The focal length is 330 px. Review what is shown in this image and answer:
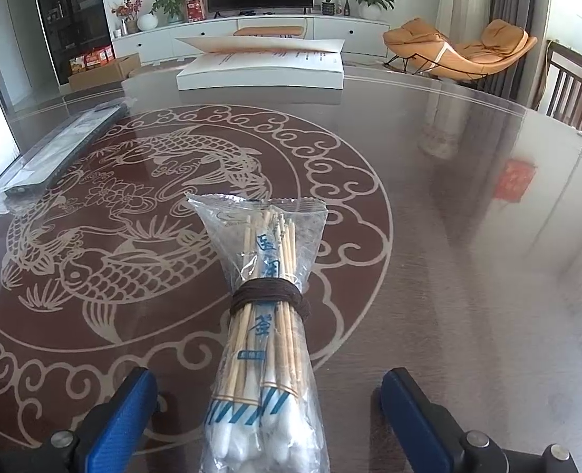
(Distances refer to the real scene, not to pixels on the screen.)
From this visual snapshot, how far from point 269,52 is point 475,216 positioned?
0.36 meters

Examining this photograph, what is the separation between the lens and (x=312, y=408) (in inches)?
3.16

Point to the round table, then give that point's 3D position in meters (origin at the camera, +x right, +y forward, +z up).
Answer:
(498, 239), at (0.135, 0.180, 0.003)

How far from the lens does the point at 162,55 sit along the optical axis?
2472 mm

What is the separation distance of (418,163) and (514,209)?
84 mm

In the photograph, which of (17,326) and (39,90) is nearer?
(17,326)

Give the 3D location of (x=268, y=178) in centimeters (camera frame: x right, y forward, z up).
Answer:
(-1.5, 21.6, 3.9)

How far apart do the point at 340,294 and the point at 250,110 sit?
0.752 feet

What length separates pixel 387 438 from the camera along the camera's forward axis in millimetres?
100

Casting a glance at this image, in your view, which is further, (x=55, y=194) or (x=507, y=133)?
(x=507, y=133)

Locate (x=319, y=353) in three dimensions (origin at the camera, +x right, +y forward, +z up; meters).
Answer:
(0.012, 0.127, -0.048)

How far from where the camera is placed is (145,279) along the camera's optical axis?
15.3cm

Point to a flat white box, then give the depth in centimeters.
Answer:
(261, 65), 35.6 centimeters

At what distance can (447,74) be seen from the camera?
1620 millimetres

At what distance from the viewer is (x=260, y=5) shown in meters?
2.28

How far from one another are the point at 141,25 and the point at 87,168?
304.5 cm

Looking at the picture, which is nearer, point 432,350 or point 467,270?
point 432,350

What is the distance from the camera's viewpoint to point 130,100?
1.158ft

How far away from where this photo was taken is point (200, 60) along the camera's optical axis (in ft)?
1.31
